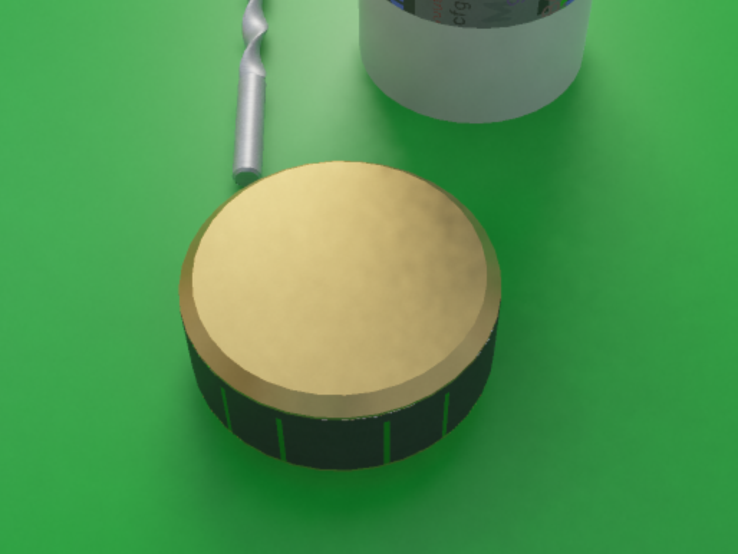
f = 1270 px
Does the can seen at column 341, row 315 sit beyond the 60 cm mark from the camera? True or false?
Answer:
false
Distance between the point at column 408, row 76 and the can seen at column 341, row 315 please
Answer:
11.2 cm
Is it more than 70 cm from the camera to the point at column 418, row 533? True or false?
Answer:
false
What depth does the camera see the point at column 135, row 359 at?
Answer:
35.7 cm
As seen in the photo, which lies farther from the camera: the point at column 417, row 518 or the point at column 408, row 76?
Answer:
the point at column 408, row 76
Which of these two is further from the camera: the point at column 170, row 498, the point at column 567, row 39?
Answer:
the point at column 567, row 39
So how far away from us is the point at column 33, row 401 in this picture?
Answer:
34.9 cm
